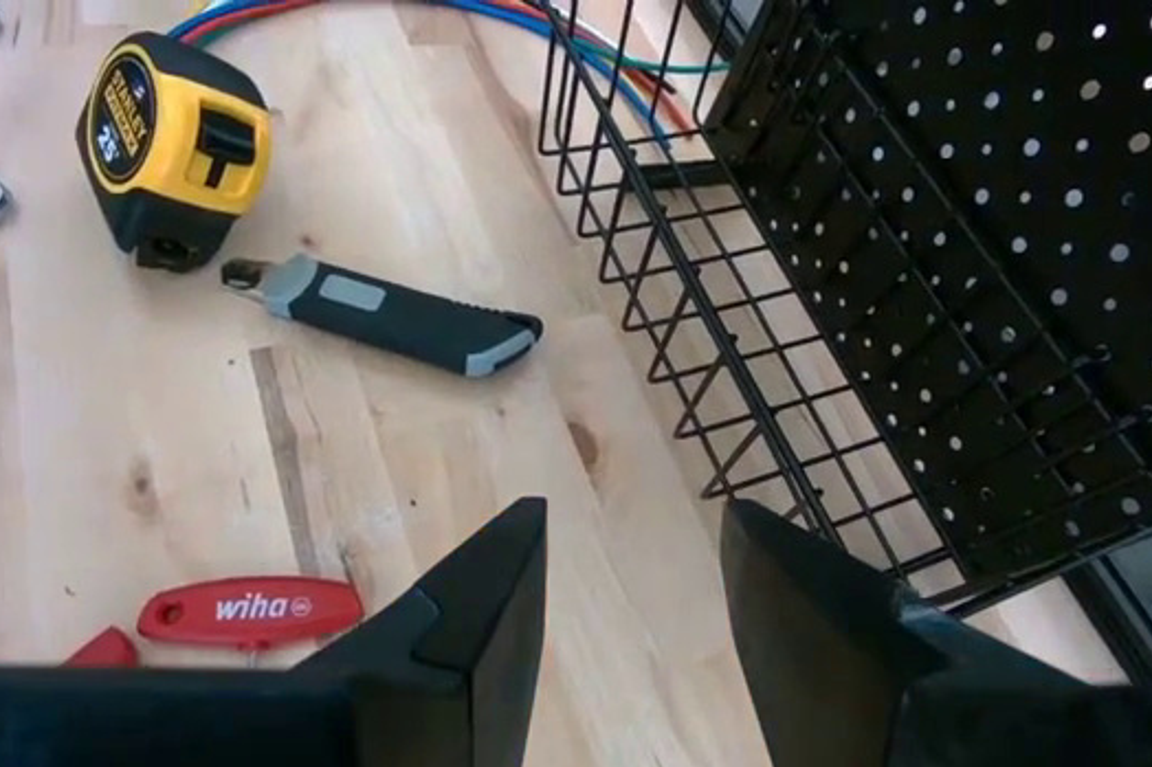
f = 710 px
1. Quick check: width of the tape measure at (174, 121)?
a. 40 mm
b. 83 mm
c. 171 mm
b. 83 mm
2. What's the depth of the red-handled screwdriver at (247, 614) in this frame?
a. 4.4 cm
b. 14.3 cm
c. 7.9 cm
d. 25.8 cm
d. 25.8 cm
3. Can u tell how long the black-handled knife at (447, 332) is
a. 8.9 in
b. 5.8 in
b. 5.8 in
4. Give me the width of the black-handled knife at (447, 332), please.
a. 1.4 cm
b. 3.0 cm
b. 3.0 cm
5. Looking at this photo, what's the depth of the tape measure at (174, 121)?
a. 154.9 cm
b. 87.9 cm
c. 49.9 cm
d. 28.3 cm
d. 28.3 cm
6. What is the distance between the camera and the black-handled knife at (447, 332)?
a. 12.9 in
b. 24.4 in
a. 12.9 in
